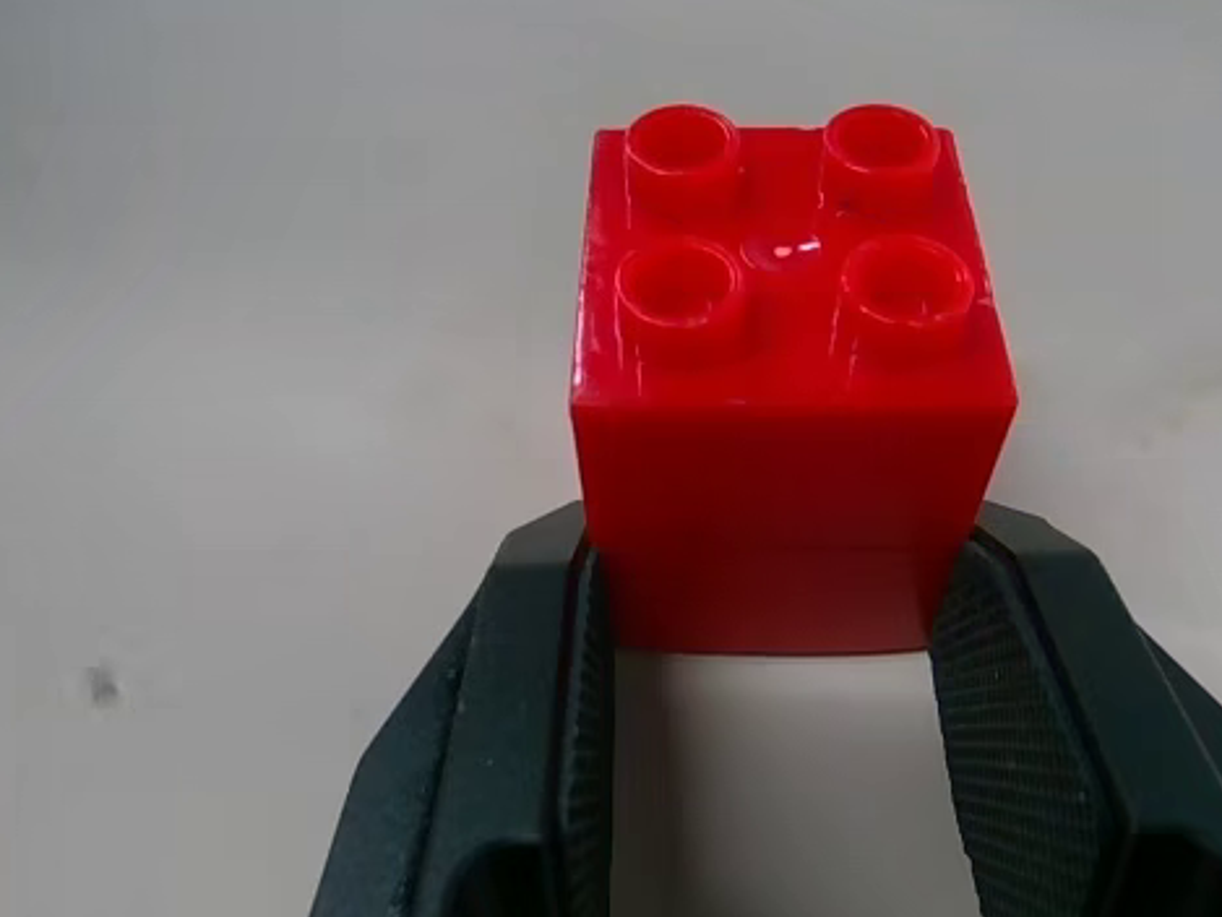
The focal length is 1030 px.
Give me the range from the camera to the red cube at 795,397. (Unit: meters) approximately 0.072 meters
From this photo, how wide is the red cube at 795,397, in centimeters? approximately 3.1 centimeters
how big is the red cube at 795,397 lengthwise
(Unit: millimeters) approximately 46 millimeters
